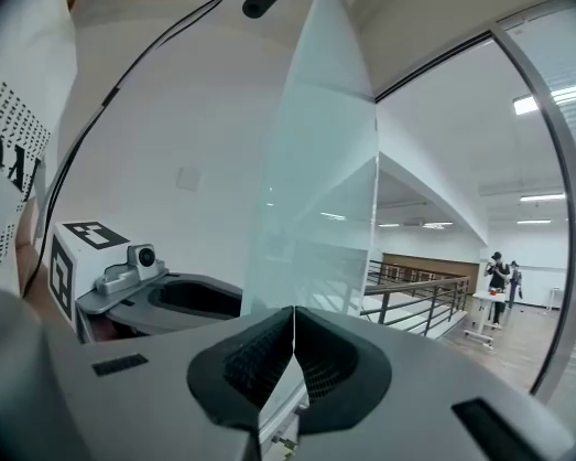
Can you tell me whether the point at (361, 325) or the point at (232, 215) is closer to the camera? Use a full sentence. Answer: Checking the point at (361, 325) against the point at (232, 215), the one with less depth is the point at (361, 325).
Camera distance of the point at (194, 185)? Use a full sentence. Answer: The point at (194, 185) is at a depth of 47.1 centimetres.
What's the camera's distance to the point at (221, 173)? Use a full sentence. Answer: The camera is separated from the point at (221, 173) by 49.3 centimetres.
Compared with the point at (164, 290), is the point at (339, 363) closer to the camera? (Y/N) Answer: Y
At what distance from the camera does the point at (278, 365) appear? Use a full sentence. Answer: Relative to the camera, the point at (278, 365) sits at a depth of 8.4 centimetres.
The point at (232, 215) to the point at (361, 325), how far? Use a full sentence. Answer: The real-world distance between the point at (232, 215) and the point at (361, 325) is approximately 51.0 centimetres.
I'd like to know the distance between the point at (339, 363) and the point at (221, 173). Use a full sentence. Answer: The Euclidean distance from the point at (339, 363) to the point at (221, 173) measures 54.5 centimetres.
